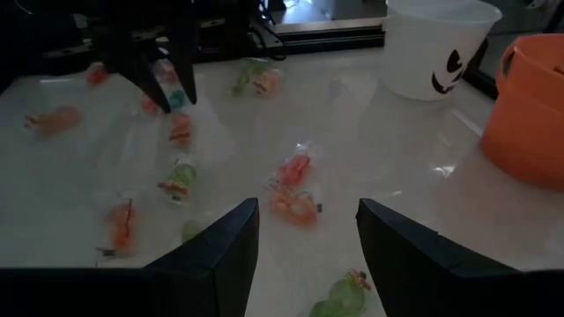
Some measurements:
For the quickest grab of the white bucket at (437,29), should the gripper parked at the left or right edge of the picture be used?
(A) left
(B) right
(B)
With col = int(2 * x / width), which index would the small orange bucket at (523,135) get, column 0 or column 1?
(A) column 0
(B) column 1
(B)
